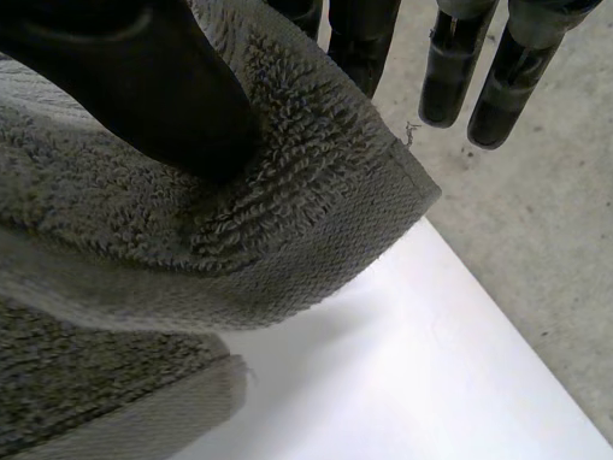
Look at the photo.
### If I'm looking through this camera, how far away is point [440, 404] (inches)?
12 in.

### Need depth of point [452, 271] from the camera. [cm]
46 cm.

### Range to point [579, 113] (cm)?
45 cm.

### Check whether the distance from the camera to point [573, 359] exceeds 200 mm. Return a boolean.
True

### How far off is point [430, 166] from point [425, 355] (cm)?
26 cm.

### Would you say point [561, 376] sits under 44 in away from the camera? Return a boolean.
True

